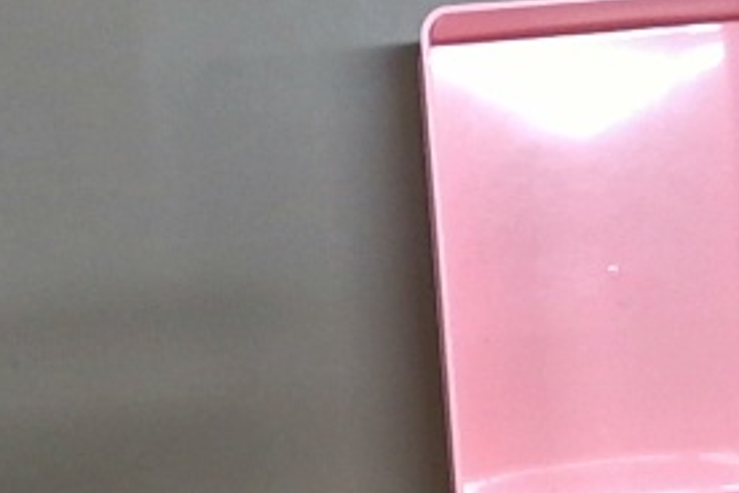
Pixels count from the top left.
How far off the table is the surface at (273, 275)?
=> Its height is 0.0 centimetres.
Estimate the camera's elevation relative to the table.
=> The camera is at 63.7 centimetres.
